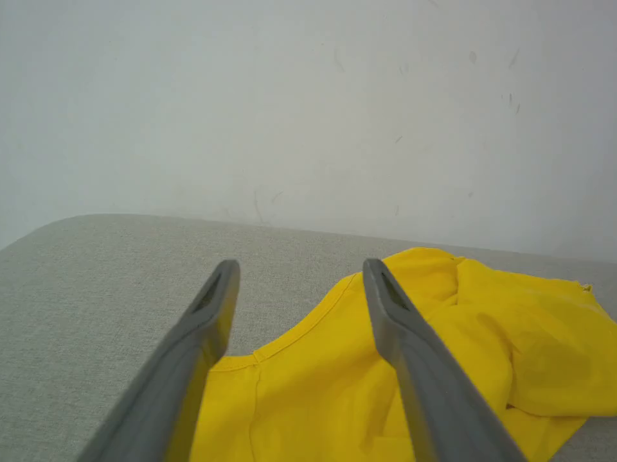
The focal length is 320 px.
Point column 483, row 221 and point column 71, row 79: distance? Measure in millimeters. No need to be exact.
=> about 774 mm
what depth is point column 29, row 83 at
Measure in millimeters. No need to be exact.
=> about 529 mm
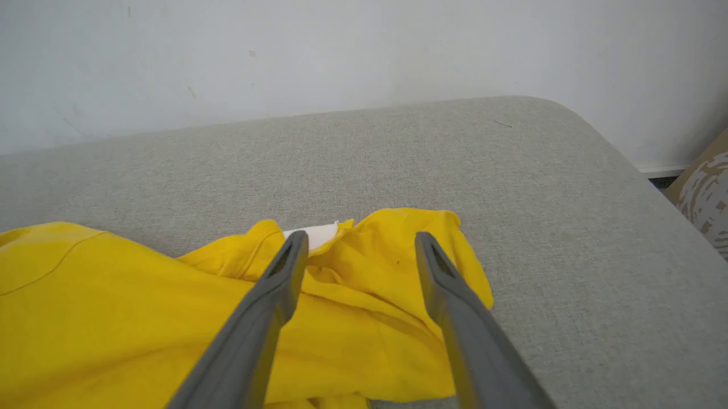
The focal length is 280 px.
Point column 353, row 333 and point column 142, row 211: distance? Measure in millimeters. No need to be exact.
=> about 237 mm
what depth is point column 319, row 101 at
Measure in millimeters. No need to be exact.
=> about 490 mm
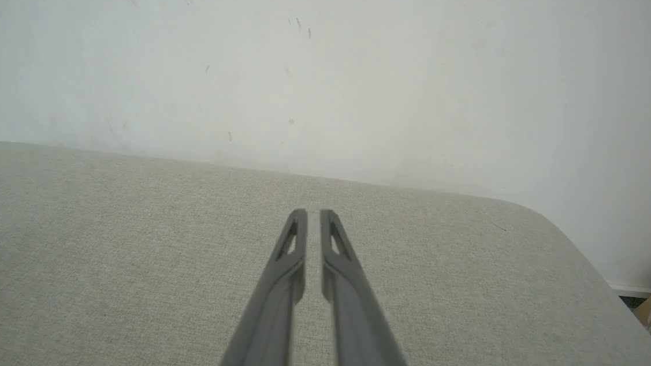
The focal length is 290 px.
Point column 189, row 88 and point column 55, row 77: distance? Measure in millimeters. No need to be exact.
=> about 295 mm
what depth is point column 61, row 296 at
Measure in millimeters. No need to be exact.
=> about 222 mm
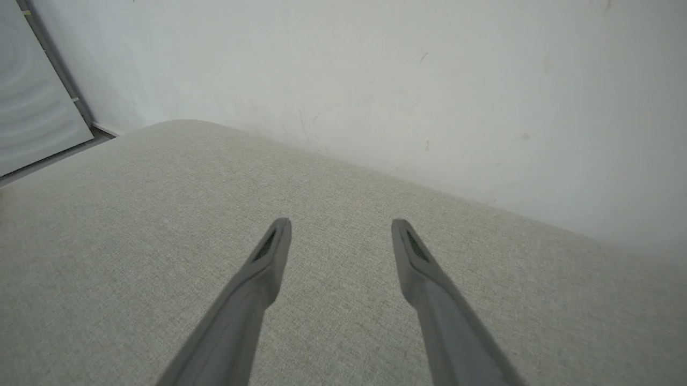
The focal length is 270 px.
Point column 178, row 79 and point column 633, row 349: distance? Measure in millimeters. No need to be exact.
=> about 982 mm
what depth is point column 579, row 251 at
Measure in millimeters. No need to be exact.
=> about 219 mm
